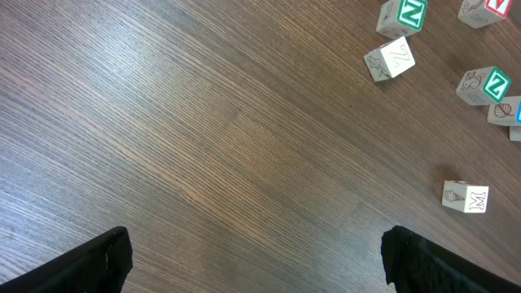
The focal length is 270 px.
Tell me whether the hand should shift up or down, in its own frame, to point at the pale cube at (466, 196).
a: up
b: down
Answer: b
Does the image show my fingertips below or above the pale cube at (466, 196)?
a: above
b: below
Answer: b
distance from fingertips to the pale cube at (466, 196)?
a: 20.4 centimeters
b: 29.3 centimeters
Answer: b
